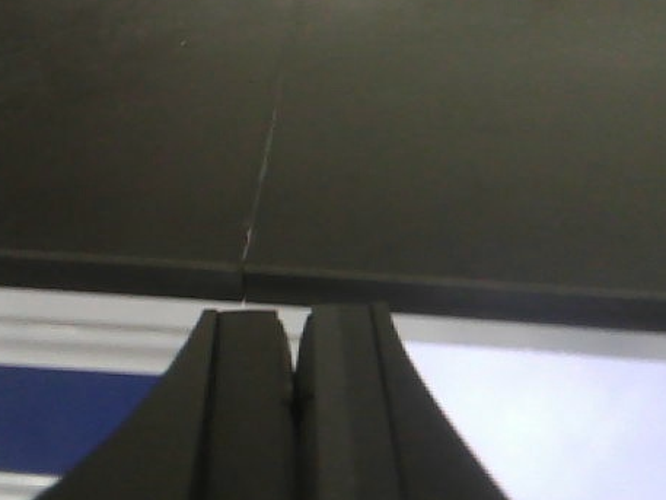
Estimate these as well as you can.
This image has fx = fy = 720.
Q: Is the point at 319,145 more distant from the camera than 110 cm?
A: no
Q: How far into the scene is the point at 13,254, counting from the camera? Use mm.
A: 378 mm
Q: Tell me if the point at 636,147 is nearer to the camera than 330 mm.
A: no
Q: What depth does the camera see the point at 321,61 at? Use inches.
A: 23.3 in
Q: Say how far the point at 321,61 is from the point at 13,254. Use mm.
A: 312 mm
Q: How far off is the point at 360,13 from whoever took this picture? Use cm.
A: 68.8 cm
